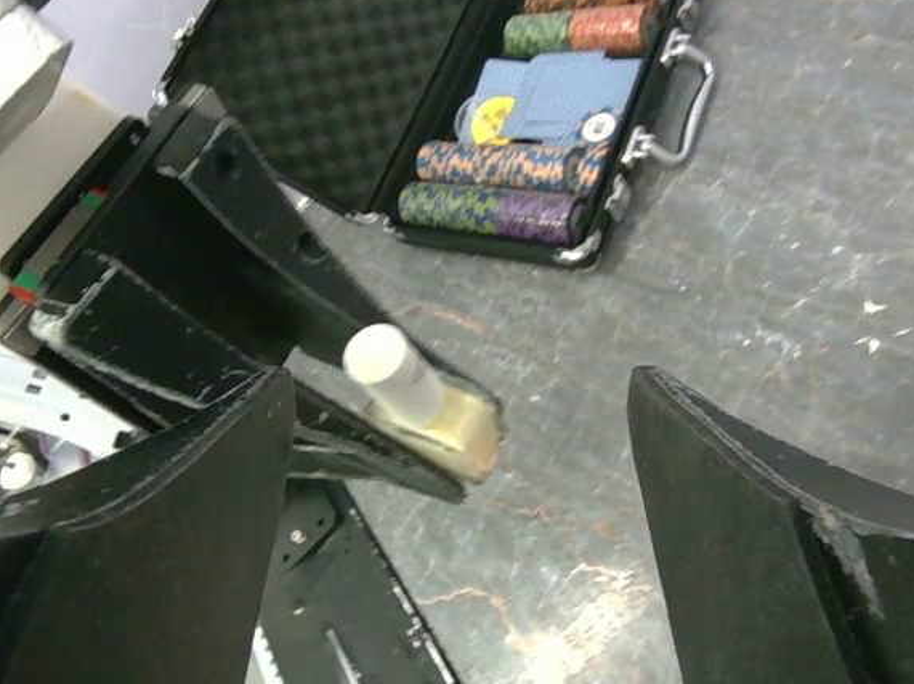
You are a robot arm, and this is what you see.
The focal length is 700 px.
The bottle lies at roughly 7.2 in from the camera.
In reality, the white cap near 385,364 is 0.6 in wide.
The camera depth at the white cap near 385,364 is 6.5 in.
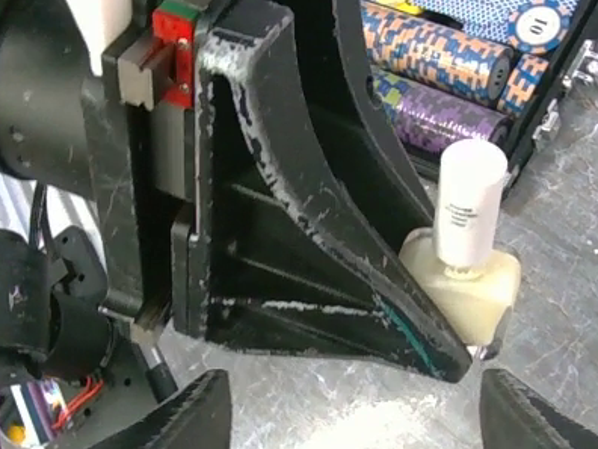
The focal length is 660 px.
The small white bottle lies at roughly 6.9 in from the camera.
The camera depth at the white cap is 5.9 in.
